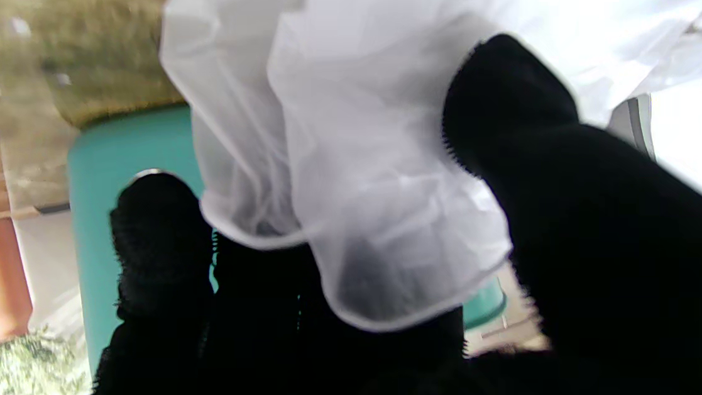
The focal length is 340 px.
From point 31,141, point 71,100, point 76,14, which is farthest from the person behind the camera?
point 31,141

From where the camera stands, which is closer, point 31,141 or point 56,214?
point 31,141

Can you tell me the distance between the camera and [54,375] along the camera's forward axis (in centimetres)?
42.5

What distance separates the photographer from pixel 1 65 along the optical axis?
0.10 metres

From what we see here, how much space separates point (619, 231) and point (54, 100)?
7.39 inches

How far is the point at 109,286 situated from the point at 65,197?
29.9 centimetres

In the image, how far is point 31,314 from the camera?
0.42 metres

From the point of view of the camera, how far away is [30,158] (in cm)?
19.8

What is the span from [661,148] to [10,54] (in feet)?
4.11

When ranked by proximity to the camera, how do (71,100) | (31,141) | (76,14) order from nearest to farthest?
(76,14), (71,100), (31,141)

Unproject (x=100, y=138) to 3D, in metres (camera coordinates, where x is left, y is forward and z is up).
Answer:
(0.121, 0.157, 0.029)

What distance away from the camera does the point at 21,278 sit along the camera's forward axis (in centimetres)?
41.5

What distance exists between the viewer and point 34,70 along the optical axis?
10.9 centimetres

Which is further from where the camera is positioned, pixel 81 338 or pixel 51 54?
pixel 81 338

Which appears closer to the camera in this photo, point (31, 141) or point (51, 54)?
point (51, 54)

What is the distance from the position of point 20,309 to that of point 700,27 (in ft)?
2.42

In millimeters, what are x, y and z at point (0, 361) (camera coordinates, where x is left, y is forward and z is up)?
(452, 401, -213)

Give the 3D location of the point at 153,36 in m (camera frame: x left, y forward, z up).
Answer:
(0.065, 0.108, 0.053)

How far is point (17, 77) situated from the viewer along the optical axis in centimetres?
11.0

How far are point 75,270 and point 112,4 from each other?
497 millimetres

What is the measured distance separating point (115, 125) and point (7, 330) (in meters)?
0.46

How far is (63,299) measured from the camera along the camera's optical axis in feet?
1.43

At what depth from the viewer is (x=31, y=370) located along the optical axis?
0.41m
